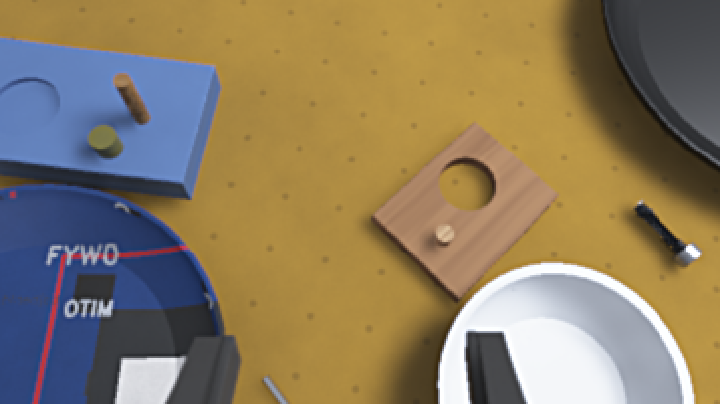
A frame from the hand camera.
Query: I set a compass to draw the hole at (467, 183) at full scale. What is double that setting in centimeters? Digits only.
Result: 2.8
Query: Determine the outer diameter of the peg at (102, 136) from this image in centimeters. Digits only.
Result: 1.2
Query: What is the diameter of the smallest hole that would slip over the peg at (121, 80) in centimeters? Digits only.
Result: 0.7
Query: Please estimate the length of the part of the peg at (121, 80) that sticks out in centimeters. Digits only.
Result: 3.3
